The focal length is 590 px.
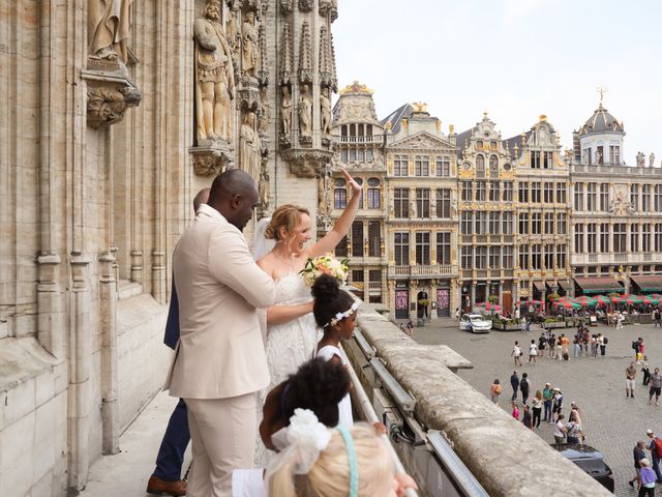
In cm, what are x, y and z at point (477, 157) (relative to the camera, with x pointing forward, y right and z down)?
(4391, 1090, -674)

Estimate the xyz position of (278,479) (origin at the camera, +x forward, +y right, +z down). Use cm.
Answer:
(160, -14, 63)

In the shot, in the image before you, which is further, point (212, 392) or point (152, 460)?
point (152, 460)

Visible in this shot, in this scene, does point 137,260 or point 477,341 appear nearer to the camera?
point 137,260

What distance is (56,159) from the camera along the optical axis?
145 inches

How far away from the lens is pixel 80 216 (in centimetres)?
379

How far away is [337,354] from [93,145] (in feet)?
7.75

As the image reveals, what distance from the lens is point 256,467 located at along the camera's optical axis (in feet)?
11.6

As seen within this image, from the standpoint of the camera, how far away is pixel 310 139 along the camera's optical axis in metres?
17.2

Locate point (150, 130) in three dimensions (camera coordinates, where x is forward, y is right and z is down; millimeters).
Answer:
(6965, -2133, -1387)

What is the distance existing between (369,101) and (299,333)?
38.8 metres

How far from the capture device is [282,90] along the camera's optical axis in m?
17.2

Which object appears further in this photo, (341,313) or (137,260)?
(137,260)

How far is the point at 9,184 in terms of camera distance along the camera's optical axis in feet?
11.4

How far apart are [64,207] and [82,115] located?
0.62 metres

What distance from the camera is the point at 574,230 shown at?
46.7 m

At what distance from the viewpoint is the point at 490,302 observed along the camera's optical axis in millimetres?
43188

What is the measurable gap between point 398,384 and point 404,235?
1561 inches

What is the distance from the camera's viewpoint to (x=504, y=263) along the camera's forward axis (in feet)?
148

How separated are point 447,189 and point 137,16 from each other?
38.2 metres

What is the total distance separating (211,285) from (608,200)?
50.5 m

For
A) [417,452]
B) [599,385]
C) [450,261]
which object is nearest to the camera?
[417,452]

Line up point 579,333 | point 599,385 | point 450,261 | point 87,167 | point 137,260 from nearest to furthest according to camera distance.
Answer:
point 87,167 → point 137,260 → point 599,385 → point 579,333 → point 450,261
